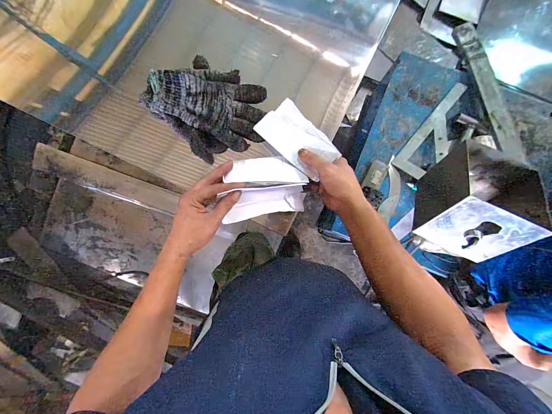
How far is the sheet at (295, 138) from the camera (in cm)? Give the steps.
Edge pixels: (257, 122), (318, 180)
Real size ≈ 15.4 cm
Size in pixels = sqrt((318 - 257)^2 + (180 - 122)^2) = 84 px
Focal length ≈ 260 px
Depth = focal length * real size / size in pixels = 260 * 15.4 / 84 = 47.7 cm
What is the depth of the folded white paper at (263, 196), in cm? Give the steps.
Edge pixels: (222, 181), (309, 181)
Real size ≈ 15.6 cm
Size in pixels = 309 - 222 = 87 px
Depth = focal length * real size / size in pixels = 260 * 15.6 / 87 = 46.6 cm
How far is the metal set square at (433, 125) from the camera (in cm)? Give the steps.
Edge pixels: (466, 86), (397, 168)
Real size ≈ 39.8 cm
Size in pixels = sqrt((466 - 397)^2 + (168 - 86)^2) = 107 px
Depth = focal length * real size / size in pixels = 260 * 39.8 / 107 = 96.7 cm
